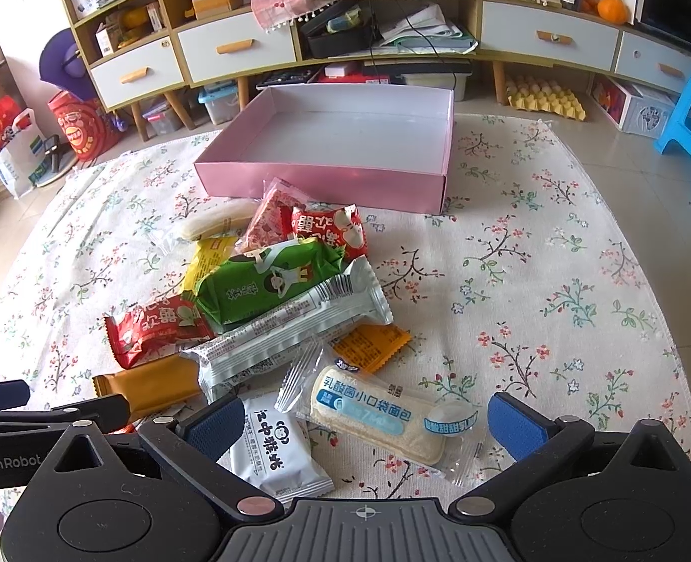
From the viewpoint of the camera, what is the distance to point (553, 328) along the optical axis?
246mm

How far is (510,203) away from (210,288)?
28.0cm

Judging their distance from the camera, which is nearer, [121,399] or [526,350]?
[121,399]

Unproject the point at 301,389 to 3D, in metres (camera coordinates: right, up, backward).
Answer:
(-0.027, -0.066, -0.222)

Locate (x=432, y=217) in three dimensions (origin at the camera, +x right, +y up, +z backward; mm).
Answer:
(78, 59, -331)

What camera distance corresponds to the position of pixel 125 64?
96.2 centimetres

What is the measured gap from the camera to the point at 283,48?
3.178ft

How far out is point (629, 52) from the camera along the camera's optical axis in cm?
77.6

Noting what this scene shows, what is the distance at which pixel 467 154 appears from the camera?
1.284 ft

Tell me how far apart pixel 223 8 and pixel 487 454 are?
123.0 cm

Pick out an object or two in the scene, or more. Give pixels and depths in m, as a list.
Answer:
- bread packet [383,419]: 0.204 m

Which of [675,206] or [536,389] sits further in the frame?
[675,206]

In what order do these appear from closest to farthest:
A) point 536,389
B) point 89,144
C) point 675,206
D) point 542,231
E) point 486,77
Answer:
point 536,389 < point 542,231 < point 675,206 < point 486,77 < point 89,144

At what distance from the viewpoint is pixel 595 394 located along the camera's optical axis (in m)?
0.208

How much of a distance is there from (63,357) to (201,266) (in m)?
0.178

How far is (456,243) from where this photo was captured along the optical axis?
307 mm

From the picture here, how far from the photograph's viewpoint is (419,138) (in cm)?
41.6

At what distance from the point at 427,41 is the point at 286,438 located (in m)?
1.078
